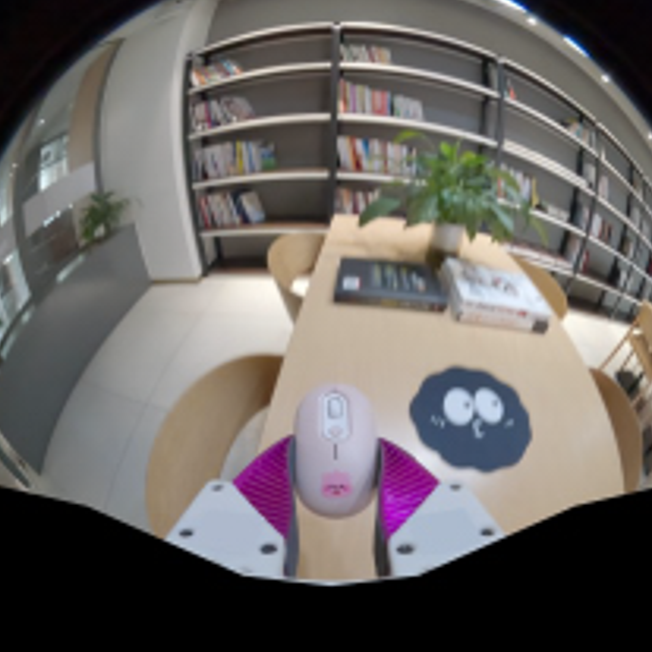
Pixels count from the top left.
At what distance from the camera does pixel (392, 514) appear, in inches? 3.1 in.
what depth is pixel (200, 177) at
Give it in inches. 72.5 in.
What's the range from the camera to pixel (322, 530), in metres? Pixel (322, 530) sits about 0.254 m away.
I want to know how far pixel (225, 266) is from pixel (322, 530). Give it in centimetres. Approximately 246.2 cm.
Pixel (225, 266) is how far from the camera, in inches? 94.2 in or so.
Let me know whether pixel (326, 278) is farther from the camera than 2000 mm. nope
